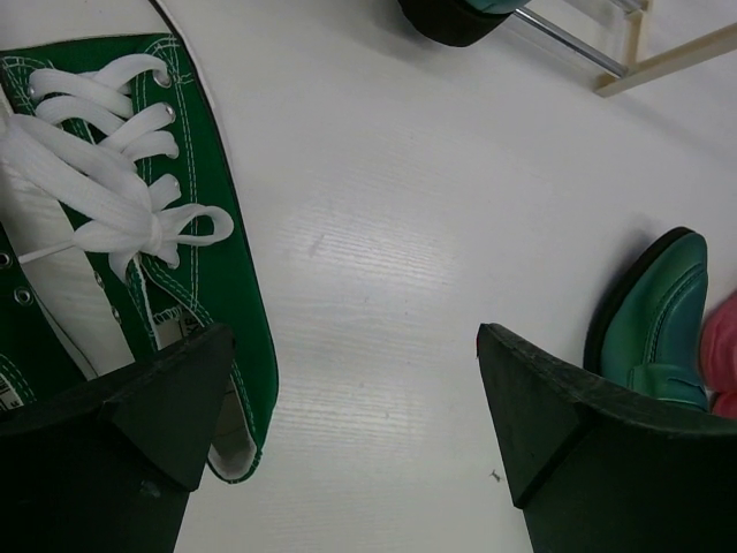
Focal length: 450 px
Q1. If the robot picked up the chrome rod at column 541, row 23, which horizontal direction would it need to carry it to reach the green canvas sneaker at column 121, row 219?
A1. Left

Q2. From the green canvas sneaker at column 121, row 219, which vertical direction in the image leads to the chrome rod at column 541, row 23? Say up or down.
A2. Up

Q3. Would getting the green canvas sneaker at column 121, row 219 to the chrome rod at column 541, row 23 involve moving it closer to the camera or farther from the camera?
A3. Farther

